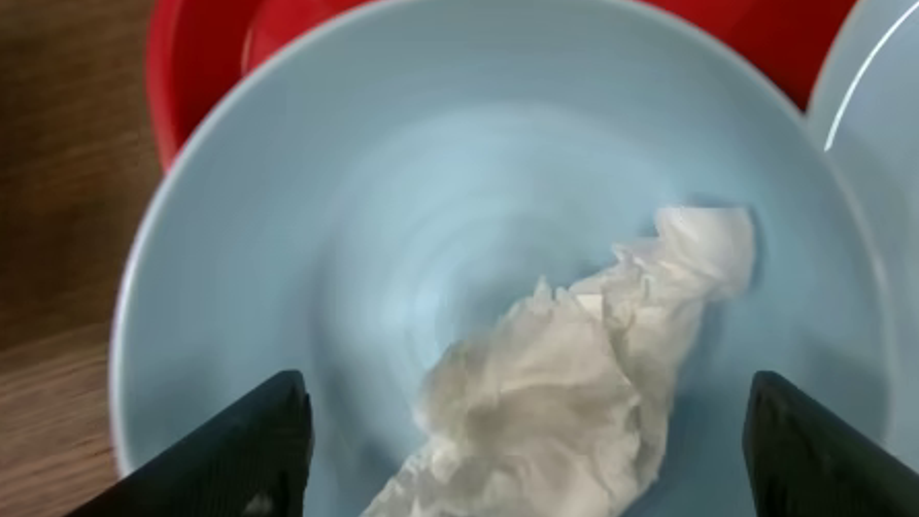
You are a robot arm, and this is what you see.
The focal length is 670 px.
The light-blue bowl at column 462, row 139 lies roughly 2.8 inches from the fingertips.
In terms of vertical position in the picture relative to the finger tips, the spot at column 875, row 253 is further up.
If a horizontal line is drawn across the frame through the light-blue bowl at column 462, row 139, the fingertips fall below it.
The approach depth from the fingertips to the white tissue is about 0.8 inches.
